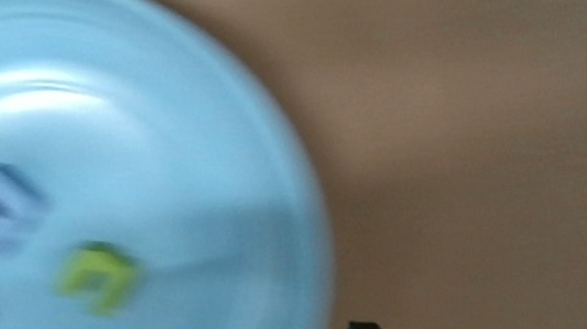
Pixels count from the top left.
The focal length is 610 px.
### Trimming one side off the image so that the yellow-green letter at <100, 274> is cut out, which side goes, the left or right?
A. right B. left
B

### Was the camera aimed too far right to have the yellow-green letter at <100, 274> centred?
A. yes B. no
A

